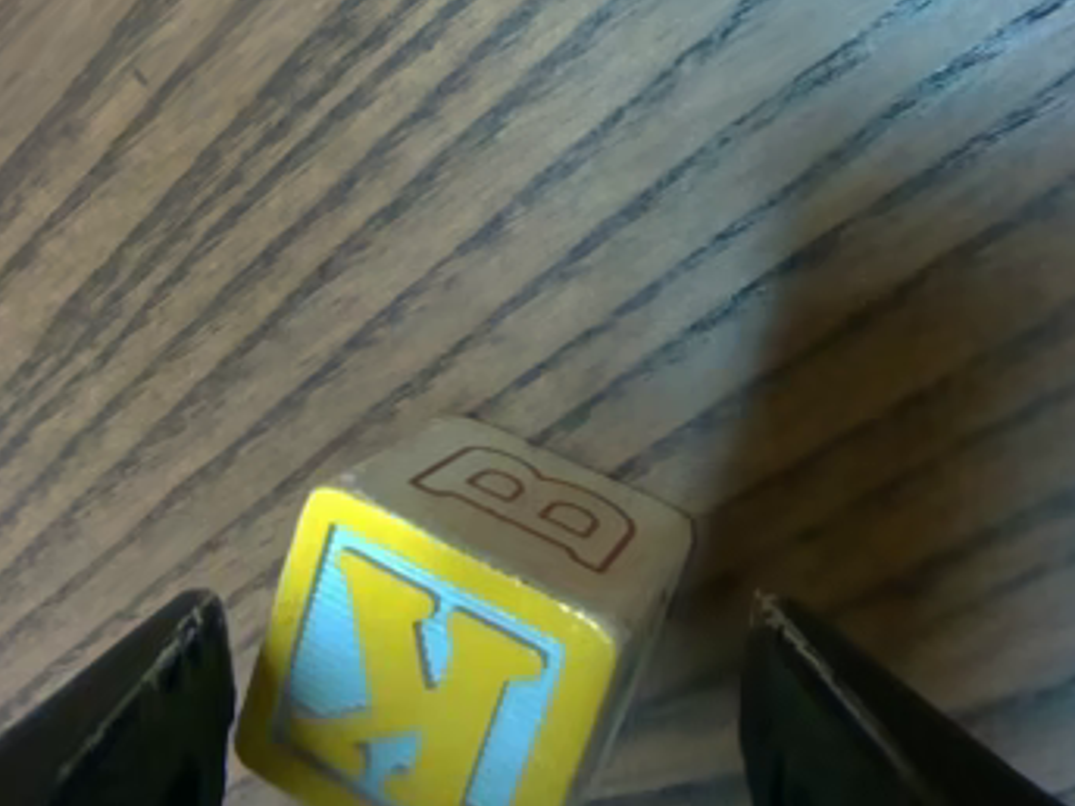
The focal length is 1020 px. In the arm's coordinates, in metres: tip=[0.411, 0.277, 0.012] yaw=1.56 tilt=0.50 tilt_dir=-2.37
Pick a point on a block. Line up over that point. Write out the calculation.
Block: at (479, 573)
Spot straight below the gripper: (479, 648)
Offset right in the image: about 0.004 m
Offset up in the image: about 0.012 m
Image right, in the arm's axes = (cos(yaw), sin(yaw)) = (cos(1.56), sin(1.56)) = (0.011, 1.000)
Image up, in the arm's axes = (-sin(yaw), cos(yaw)) = (-1.000, 0.011)
Move = offset right * image right + offset up * image up = 0.004 * (0.011, 1.000) + 0.012 * (-1.000, 0.011) = (-0.012, 0.004) m
Goal = tip + move = (0.411, 0.277) + (-0.012, 0.004) = (0.399, 0.281) m
Distance to move = sqrt((-0.012)^2 + 0.004^2) = 0.013 m
Lined up already (within 0.02 m)? 0.013 < 0.02, so yes
